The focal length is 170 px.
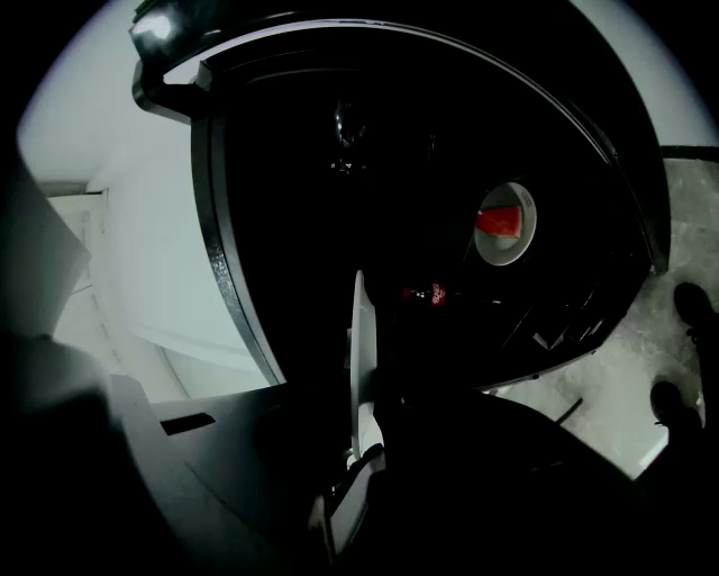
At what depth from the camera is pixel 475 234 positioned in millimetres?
310

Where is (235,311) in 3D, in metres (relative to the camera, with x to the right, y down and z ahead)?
(-0.114, 0.021, 0.125)

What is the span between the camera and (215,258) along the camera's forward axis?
0.325ft

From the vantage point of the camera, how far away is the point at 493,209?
0.21 metres

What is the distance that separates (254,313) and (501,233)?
1.126 feet

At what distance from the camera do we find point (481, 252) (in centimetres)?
29.4

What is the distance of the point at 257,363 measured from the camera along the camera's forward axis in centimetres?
17.0

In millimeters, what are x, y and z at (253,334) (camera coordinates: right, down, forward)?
(-108, 46, 143)

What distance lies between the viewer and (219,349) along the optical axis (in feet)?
1.96

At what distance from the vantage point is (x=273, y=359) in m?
0.17

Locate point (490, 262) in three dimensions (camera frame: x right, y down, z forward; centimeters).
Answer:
(22.7, -4.4, 26.7)

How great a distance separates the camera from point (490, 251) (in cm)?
27.2

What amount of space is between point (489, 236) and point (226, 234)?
0.38m

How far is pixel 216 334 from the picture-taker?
587mm
